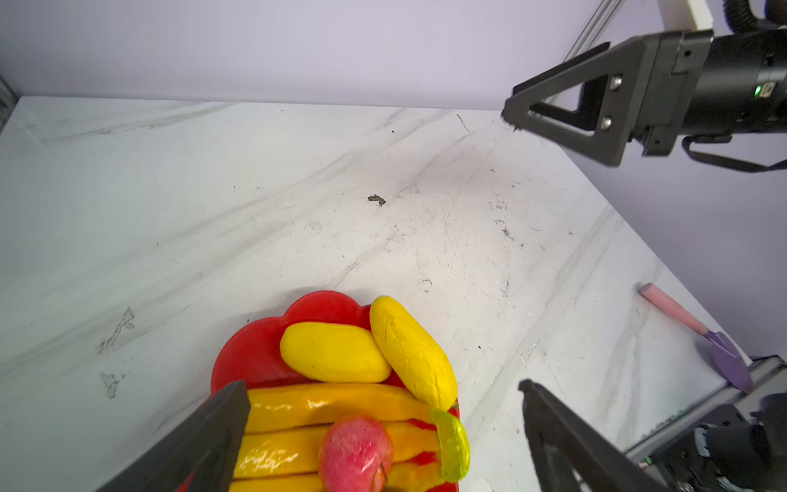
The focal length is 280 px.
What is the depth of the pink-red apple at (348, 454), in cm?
22.1
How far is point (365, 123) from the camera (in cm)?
60.9
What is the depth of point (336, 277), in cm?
39.3
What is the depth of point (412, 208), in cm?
50.1
